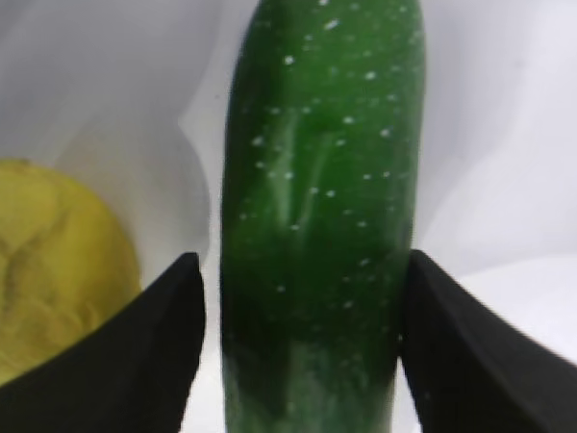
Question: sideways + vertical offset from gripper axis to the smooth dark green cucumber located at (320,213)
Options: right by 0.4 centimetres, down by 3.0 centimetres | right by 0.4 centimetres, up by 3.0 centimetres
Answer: right by 0.4 centimetres, up by 3.0 centimetres

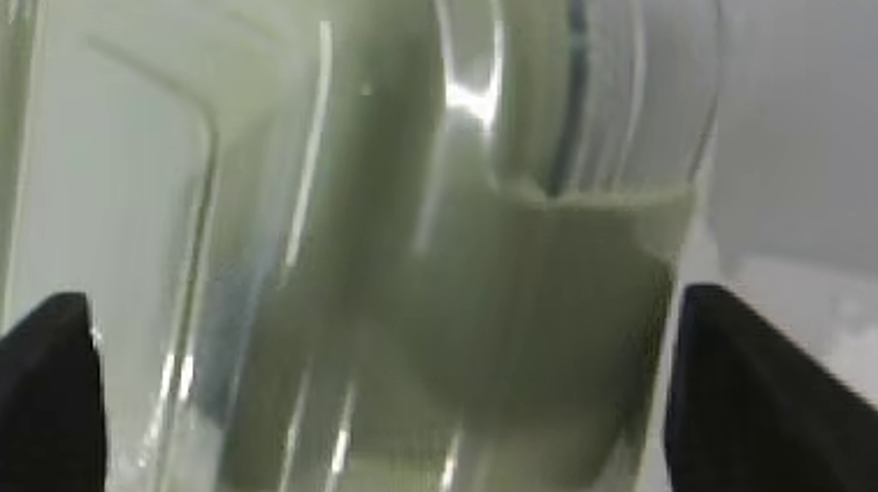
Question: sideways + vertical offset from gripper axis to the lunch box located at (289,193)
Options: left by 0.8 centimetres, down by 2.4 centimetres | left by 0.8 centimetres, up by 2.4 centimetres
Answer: left by 0.8 centimetres, up by 2.4 centimetres

